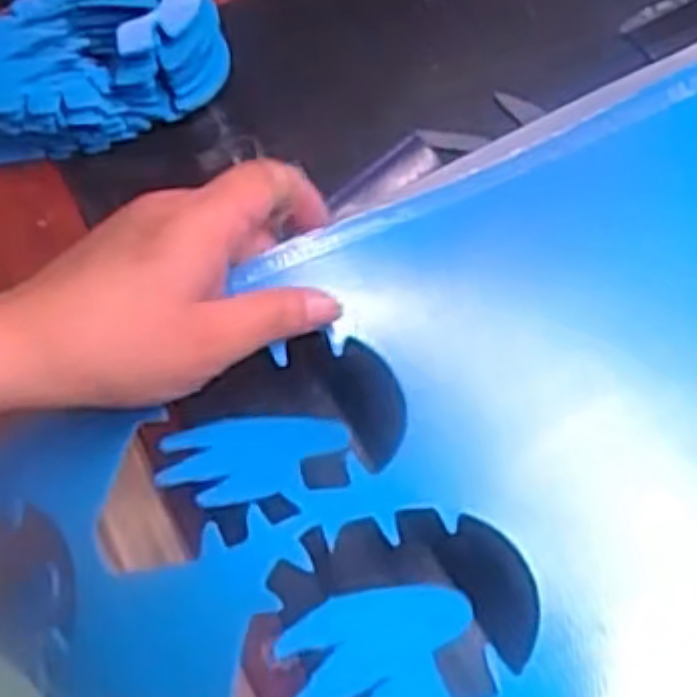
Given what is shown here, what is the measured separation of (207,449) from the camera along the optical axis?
0.425 meters

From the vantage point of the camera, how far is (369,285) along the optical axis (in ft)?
1.494

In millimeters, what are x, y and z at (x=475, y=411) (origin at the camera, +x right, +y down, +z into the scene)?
(49, 24, 437)

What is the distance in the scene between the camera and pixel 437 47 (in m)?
0.567

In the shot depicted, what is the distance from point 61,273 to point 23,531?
0.345 feet

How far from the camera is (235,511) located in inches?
15.68

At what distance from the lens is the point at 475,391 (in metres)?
0.442

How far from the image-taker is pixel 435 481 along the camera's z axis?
0.416 meters

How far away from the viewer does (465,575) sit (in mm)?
399

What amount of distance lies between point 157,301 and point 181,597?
0.099 metres

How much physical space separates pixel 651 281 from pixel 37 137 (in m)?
0.290

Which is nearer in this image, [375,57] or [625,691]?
[625,691]

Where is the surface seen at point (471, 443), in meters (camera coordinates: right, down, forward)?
(0.046, 0.035, 0.428)

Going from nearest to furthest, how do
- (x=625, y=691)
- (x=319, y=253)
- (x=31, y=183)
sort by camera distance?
(x=625, y=691), (x=319, y=253), (x=31, y=183)

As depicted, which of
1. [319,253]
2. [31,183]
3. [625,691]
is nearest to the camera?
[625,691]

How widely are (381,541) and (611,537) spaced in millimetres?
82

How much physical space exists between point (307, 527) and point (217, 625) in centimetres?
4.2

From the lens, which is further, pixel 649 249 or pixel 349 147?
pixel 349 147

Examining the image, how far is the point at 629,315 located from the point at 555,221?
0.169ft

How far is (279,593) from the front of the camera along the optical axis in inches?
14.98

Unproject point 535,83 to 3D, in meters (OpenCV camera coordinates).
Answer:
(0.094, -0.133, 0.552)

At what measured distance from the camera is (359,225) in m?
0.465

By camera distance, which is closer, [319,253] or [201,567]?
[201,567]
